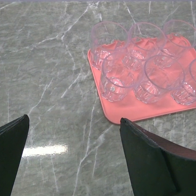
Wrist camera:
The depth of the tray at (135,112) is 38 cm.
